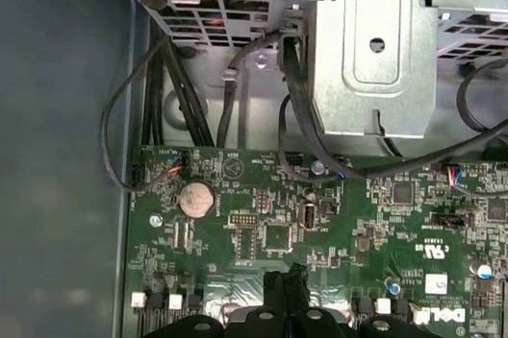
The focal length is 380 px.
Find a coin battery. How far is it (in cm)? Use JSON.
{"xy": [196, 199], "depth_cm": 22.1}
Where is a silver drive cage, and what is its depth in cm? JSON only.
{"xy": [377, 18], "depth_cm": 14.9}
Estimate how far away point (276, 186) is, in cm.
22.8
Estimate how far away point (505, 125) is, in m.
0.21
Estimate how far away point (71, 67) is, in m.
0.15
